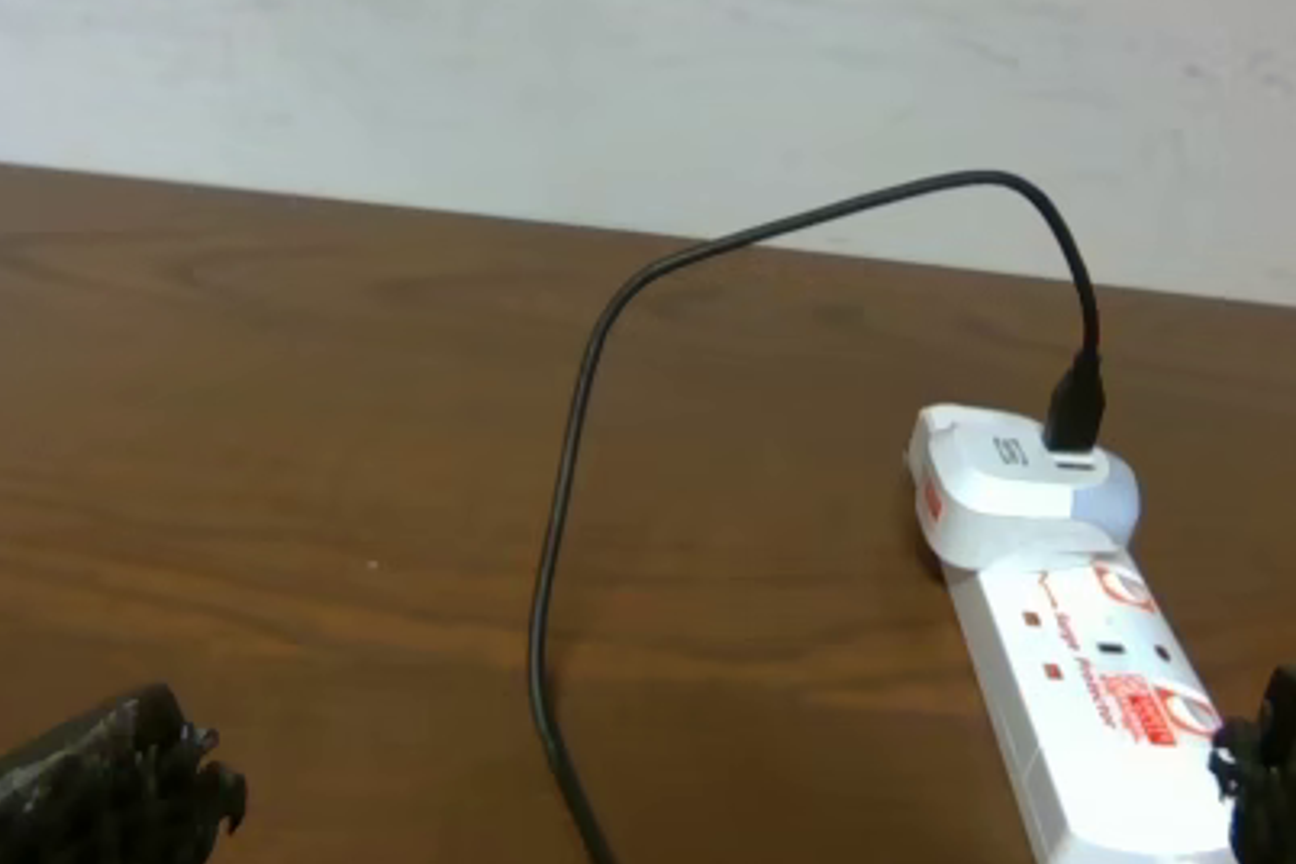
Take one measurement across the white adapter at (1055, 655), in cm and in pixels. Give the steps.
True size ≈ 6.2 cm
Opposite edges: (982, 681), (1161, 619)
Size in pixels = √((1161 − 982)² + (681 − 619)²) = 189 px
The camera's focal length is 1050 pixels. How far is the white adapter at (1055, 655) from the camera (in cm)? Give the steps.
Distance from the camera = focal length × true size / size in pixels = 1050 × 6.2 / 189 = 34.4 cm
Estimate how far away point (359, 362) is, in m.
0.451
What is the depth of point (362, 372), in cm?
44.3
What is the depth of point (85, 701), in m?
0.286
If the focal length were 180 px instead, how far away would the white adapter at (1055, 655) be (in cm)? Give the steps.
Distance from the camera = focal length × true size / size in pixels = 180 × 6.2 / 189 = 5.9 cm
